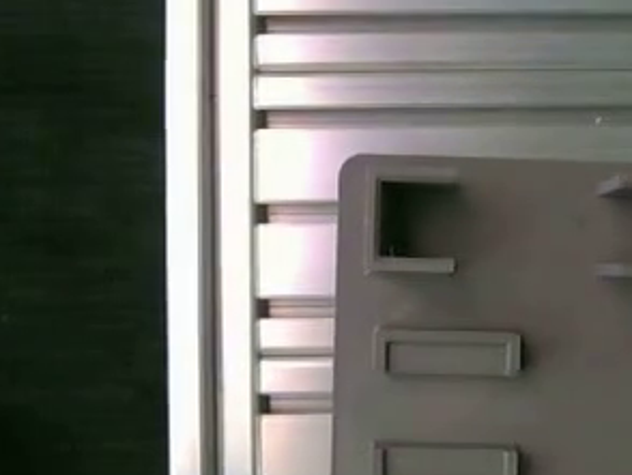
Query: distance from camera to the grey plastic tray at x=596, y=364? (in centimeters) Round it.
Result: It's roughly 34 centimeters from the lens.
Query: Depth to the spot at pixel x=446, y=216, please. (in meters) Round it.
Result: About 0.35 meters from the camera.
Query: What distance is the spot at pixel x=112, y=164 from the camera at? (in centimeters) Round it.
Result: Roughly 127 centimeters from the viewpoint.
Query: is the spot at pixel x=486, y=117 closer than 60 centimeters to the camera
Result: yes
